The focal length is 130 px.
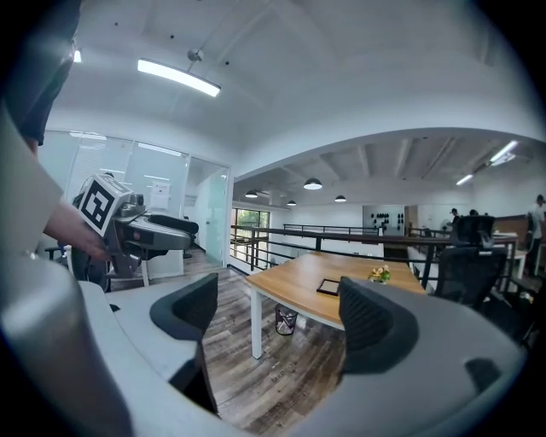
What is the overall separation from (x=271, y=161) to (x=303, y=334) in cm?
246.4

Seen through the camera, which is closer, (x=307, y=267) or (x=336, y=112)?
(x=307, y=267)

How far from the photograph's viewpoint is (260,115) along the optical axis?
241.1cm

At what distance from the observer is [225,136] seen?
2654 millimetres

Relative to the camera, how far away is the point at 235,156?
9.425 ft

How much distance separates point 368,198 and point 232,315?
6274 millimetres

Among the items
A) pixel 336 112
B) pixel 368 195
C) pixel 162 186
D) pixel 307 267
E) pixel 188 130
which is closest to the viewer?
pixel 307 267

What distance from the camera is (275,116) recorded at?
223.4 centimetres

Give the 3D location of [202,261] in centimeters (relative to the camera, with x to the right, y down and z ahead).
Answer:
(-186.8, 120.1, 295.3)

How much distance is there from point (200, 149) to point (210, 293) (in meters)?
2.981

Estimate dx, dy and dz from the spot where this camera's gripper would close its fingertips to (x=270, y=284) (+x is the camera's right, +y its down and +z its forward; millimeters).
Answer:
(-23, 333, 555)

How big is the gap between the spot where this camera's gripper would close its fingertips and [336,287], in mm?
699

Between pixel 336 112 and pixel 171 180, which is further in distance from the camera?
pixel 171 180

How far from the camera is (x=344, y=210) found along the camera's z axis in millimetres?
5820

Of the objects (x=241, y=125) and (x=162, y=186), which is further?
(x=241, y=125)

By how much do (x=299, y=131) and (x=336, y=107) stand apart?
26.51 inches

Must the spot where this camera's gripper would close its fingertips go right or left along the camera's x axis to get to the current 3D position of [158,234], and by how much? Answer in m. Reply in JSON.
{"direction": "left", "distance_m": 0.151}

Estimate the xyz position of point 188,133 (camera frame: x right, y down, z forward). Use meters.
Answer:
(-1.735, -1.618, 2.025)

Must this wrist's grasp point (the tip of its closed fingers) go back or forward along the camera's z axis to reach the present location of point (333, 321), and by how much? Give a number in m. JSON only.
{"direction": "forward", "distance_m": 0.279}

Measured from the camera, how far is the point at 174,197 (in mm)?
1987

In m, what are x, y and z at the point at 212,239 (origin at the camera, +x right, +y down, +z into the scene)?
(-1.575, 0.618, 3.033)

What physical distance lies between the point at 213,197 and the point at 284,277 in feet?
9.838

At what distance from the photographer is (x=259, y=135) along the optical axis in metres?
2.529

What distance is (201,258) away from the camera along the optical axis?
3197mm

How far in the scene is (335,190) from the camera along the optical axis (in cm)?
587.3

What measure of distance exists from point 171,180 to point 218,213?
1.271 meters

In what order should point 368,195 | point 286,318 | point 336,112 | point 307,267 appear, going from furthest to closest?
point 368,195
point 336,112
point 286,318
point 307,267
